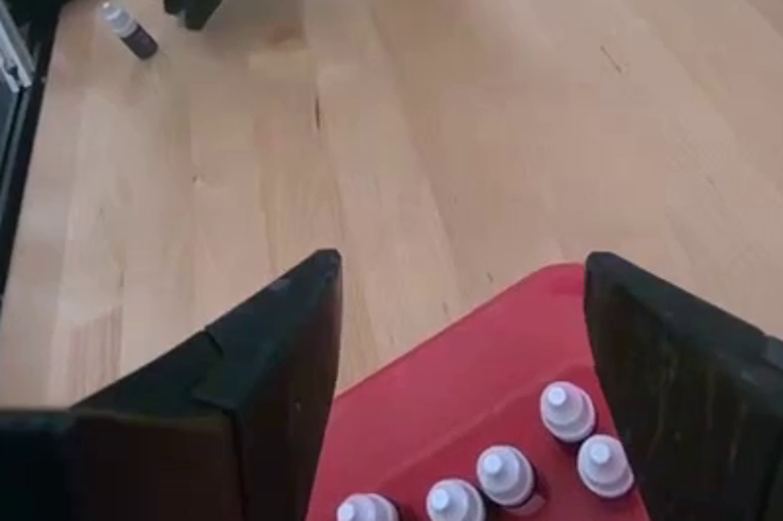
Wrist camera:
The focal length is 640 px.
If a robot told to pick up whichever of the small white-capped bottle at column 364, row 510 or the white cap at column 604, row 472 is on the right grabbed the wrong one, which did it grab?
Answer: the small white-capped bottle
The gripper is over the white cap at column 604, row 472 and must go to the small white-capped bottle at column 364, row 510. Which way across the image should it move, left or right?
Answer: left
